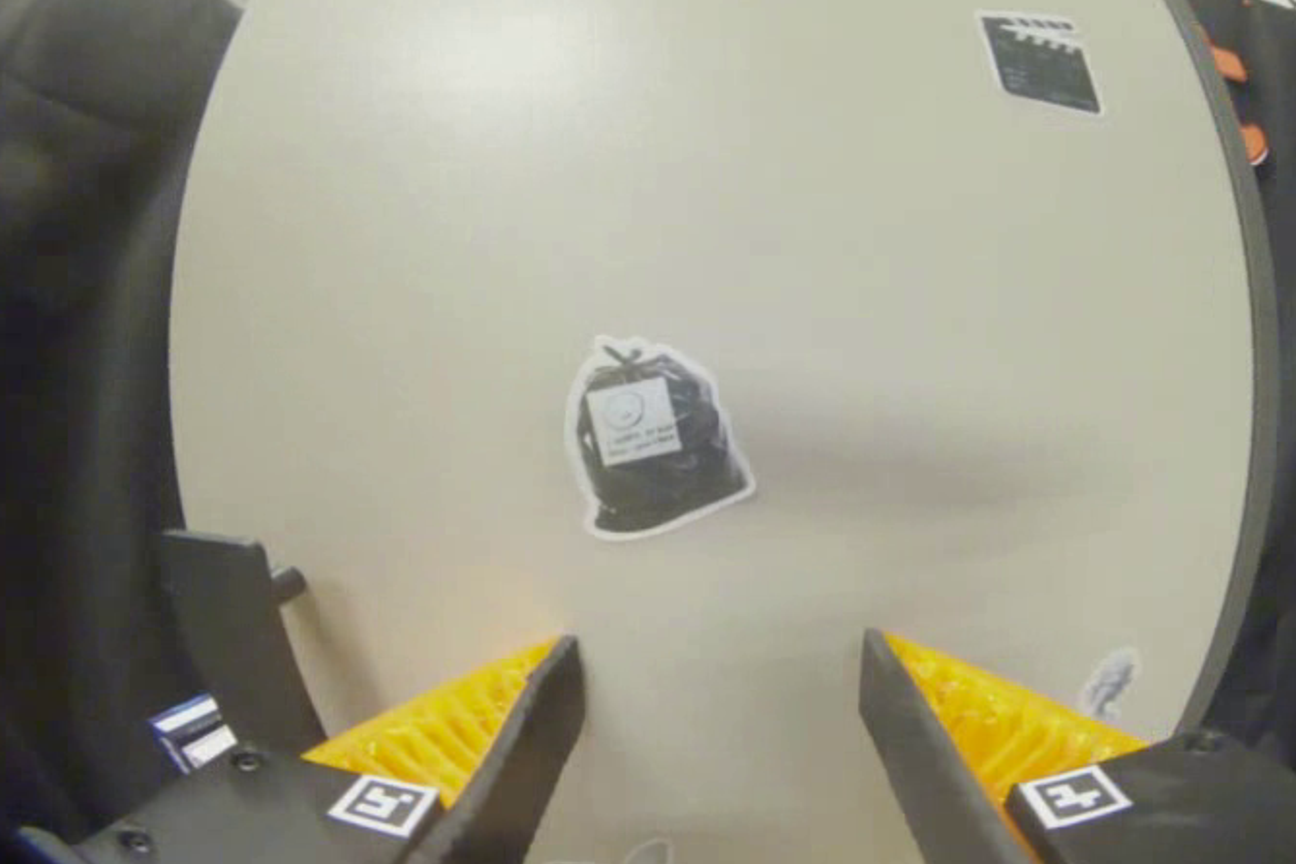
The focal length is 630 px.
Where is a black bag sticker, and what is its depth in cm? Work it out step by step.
Pixel: (663, 467)
Edges: (568, 449), (725, 414)
Apparent size = √((725 − 568)² + (449 − 414)²) = 161 px
Physical size ≈ 3.9 cm
Depth = focal length × physical size ÷ apparent size = 630 × 3.9 ÷ 161 = 15.3 cm
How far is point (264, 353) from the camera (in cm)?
13.4
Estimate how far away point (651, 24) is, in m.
0.148
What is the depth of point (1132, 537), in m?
0.174
